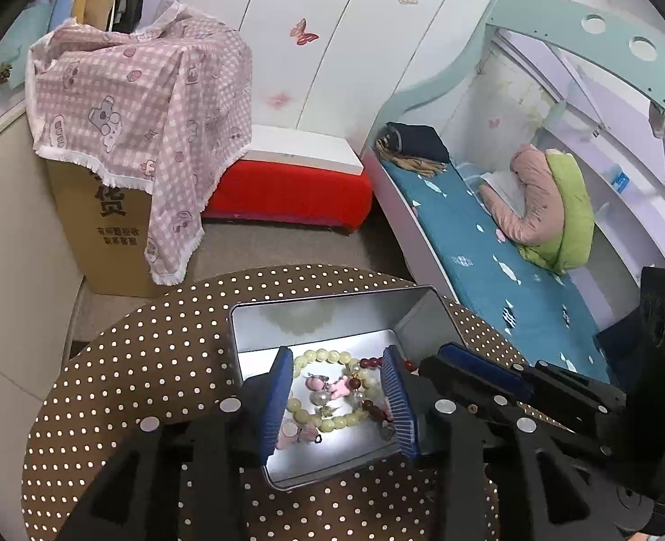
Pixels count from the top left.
The depth of the bed at (497, 261) is 100 centimeters.
The depth at the pink checked cloth at (145, 99) is 37 centimeters.
The distance from the camera to the point at (452, 136) exceeds that to the point at (269, 166) by 39 centimeters.
The z-distance from the camera to the point at (252, 263) is 114 centimeters.
When the red stool at (294, 194) and the round desk at (136, 365) are compared by camera distance, the farther is the red stool.
Compared with the open silver tin at (321, 315), the cardboard box at (109, 234) is farther from the lens by 46 centimeters.
The open silver tin at (321, 315) and the round desk at (136, 365) sit about 14 centimeters from each other.
